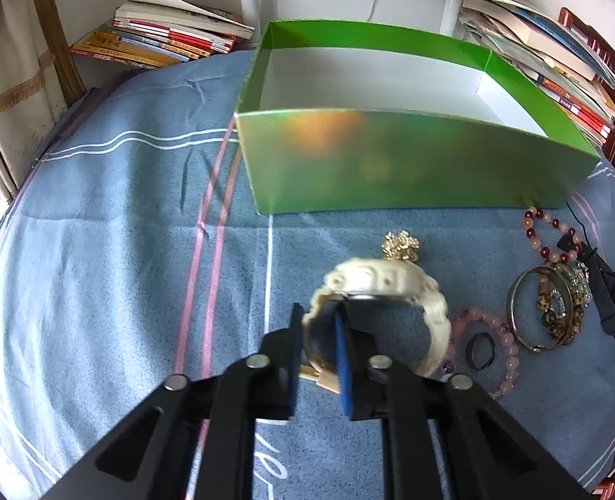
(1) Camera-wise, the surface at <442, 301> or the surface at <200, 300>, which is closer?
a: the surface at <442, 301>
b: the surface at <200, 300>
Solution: a
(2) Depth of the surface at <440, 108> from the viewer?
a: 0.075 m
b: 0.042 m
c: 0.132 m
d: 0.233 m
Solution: d
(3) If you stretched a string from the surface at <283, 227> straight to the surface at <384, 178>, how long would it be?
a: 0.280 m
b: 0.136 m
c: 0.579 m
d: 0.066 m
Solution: d
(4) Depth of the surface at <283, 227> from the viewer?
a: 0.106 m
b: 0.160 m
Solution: b
